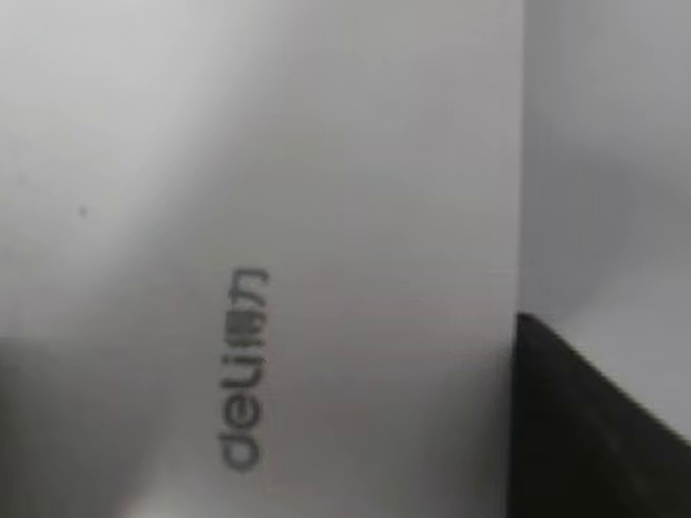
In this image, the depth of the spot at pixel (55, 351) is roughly 106 millimetres.
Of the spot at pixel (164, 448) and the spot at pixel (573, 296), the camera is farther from the spot at pixel (573, 296).
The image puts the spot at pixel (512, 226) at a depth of 111 millimetres.
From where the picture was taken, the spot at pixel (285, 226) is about 108 millimetres away.
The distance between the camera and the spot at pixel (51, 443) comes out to 107 millimetres.
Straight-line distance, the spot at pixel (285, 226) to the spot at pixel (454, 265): 20 millimetres.
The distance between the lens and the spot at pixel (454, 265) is 110 millimetres.
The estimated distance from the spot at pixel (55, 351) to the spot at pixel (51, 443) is 10 millimetres.
